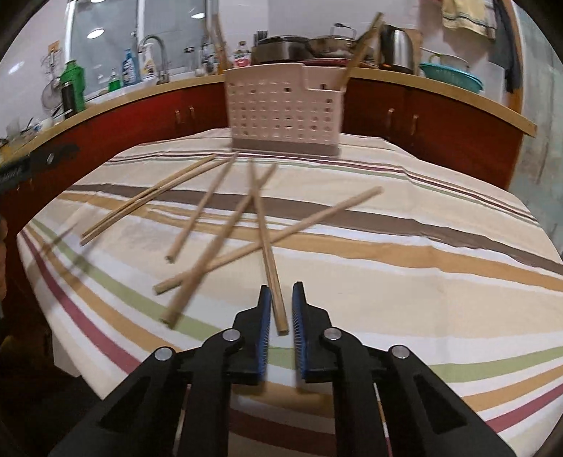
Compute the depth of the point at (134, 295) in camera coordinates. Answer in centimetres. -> 12.8 cm
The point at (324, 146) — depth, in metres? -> 0.311 m
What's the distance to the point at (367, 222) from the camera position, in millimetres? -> 189 mm
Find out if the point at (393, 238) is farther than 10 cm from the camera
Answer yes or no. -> yes
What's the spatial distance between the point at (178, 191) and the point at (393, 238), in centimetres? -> 24.4 cm
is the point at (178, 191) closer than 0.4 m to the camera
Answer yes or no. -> yes
